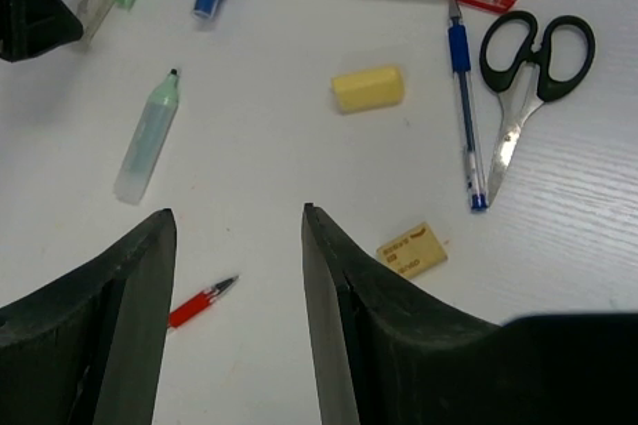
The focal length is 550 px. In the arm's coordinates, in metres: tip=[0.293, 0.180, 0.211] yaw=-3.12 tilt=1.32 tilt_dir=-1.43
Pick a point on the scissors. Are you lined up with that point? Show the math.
Scissors: pixel (547, 90)
Where the gripper would land if lowered vertically: (389, 306)
Error right in the picture ~ 0.101 m
Error up in the picture ~ 0.107 m
Picture right, in the arm's axes = (cos(yaw), sin(yaw)) = (cos(-3.12), sin(-3.12)) = (-1.000, -0.022)
Picture up, in the arm's axes = (-sin(yaw), cos(yaw)) = (0.022, -1.000)
Move = error right * picture right + error up * picture up = 0.101 * (-1.000, -0.022) + 0.107 * (0.022, -1.000) = (-0.099, -0.109) m
New position = tip + move = (0.293, 0.180) + (-0.099, -0.109) = (0.194, 0.071) m
Length of the move = sqrt((-0.099)**2 + (-0.109)**2) = 0.147 m
Lined up (within 0.02 m)? 0.147 >= 0.02, so no
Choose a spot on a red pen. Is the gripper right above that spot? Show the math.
Red pen: pixel (213, 294)
Where the gripper would land if lowered vertically: (389, 306)
Error right in the picture ~ -0.109 m
Error up in the picture ~ 0.013 m
Picture right, in the arm's axes = (cos(yaw), sin(yaw)) = (cos(-3.12), sin(-3.12)) = (-1.000, -0.022)
Picture up, in the arm's axes = (-sin(yaw), cos(yaw)) = (0.022, -1.000)
Move = error right * picture right + error up * picture up = -0.109 * (-1.000, -0.022) + 0.013 * (0.022, -1.000) = (0.109, -0.011) m
New position = tip + move = (0.293, 0.180) + (0.109, -0.011) = (0.402, 0.169) m
Length of the move = sqrt(0.109**2 + (-0.011)**2) = 0.110 m
Lined up (within 0.02 m)? 0.110 >= 0.02, so no
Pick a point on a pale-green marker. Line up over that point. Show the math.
Pale-green marker: pixel (160, 111)
Where the gripper would land if lowered vertically: (389, 306)
Error right in the picture ~ -0.147 m
Error up in the picture ~ 0.146 m
Picture right, in the arm's axes = (cos(yaw), sin(yaw)) = (cos(-3.12), sin(-3.12)) = (-1.000, -0.022)
Picture up, in the arm's axes = (-sin(yaw), cos(yaw)) = (0.022, -1.000)
Move = error right * picture right + error up * picture up = -0.147 * (-1.000, -0.022) + 0.146 * (0.022, -1.000) = (0.150, -0.143) m
New position = tip + move = (0.293, 0.180) + (0.150, -0.143) = (0.443, 0.037) m
Length of the move = sqrt(0.150**2 + (-0.143)**2) = 0.207 m
Lined up before the move (within 0.02 m)? 0.207 >= 0.02, so no
